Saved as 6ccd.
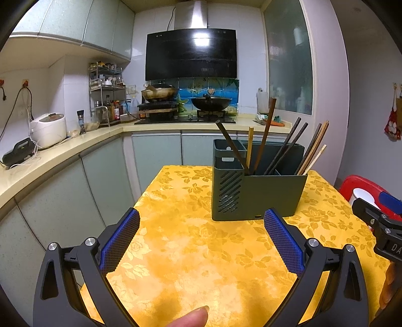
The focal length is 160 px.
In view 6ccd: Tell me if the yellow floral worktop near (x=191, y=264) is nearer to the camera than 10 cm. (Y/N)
N
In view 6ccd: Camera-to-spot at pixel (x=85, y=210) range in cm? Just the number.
62
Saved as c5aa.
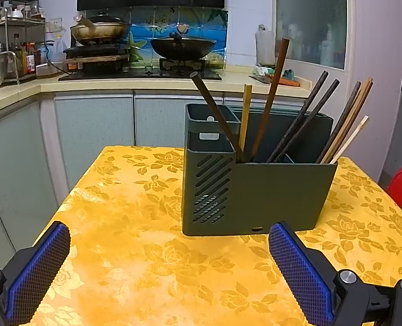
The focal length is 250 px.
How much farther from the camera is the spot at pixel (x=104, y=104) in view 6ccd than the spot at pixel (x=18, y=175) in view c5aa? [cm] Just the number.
29
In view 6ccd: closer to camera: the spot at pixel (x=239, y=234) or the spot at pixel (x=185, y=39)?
spot at pixel (x=239, y=234)
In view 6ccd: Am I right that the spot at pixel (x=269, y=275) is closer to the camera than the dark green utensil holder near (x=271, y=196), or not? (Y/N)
Y
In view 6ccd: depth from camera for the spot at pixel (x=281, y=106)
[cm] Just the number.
107
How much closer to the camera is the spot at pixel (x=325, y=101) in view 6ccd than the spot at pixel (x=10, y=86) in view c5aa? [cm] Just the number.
31
